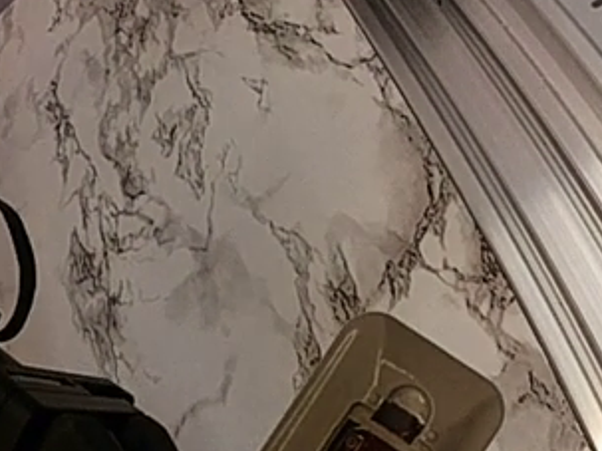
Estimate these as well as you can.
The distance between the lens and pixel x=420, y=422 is 16 cm.
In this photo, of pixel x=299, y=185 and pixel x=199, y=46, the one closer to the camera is pixel x=299, y=185.
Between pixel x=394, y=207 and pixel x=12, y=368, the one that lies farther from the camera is pixel x=394, y=207.
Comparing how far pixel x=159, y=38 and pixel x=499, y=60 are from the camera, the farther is pixel x=159, y=38.
